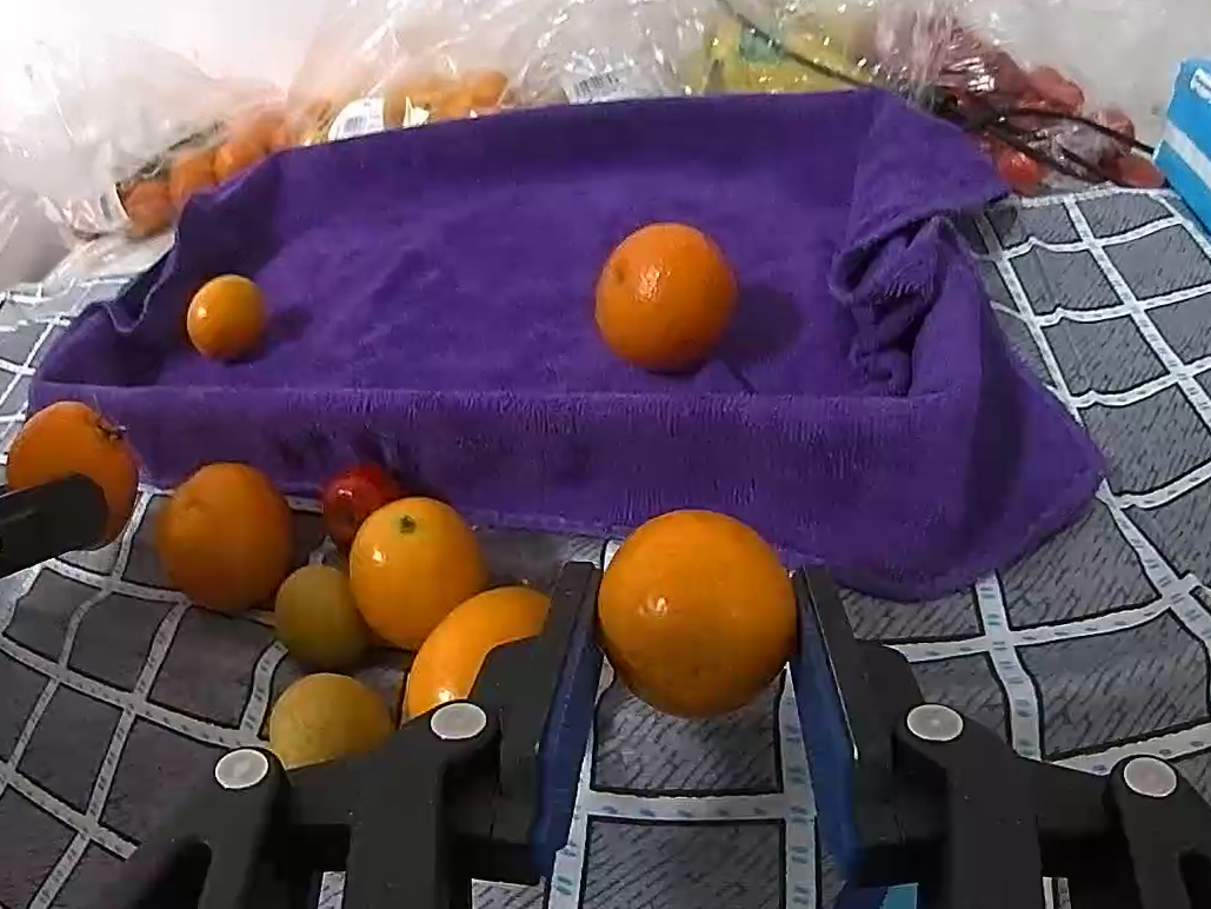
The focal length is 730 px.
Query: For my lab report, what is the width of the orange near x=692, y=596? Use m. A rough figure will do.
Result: 0.03 m or so.
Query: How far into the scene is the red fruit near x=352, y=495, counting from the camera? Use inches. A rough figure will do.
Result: It's roughly 7 in from the lens.
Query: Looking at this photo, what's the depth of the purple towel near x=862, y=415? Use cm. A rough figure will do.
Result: Its depth is about 15 cm.
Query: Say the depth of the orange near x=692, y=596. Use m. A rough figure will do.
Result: Close to 0.10 m.
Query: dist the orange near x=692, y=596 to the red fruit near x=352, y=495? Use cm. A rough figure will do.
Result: About 11 cm, straight-line.
